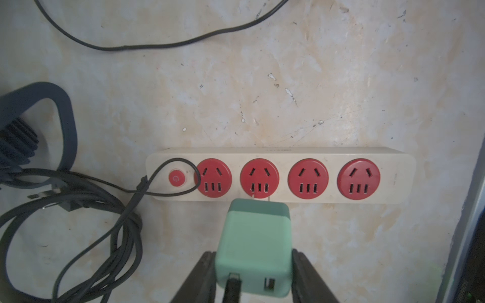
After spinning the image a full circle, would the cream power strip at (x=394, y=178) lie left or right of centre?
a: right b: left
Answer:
a
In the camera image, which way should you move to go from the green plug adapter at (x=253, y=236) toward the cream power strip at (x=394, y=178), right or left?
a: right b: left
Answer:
a
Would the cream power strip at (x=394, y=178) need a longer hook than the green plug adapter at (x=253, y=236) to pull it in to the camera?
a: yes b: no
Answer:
a
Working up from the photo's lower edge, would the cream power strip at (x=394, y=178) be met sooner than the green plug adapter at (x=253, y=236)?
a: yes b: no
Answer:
b
